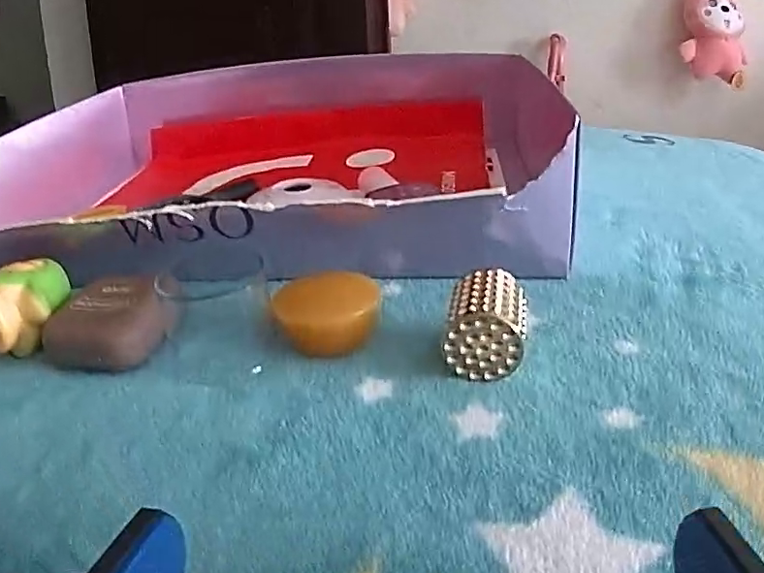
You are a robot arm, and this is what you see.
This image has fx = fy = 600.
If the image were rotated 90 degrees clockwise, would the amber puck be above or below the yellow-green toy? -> below
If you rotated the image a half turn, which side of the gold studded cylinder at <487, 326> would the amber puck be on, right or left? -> right
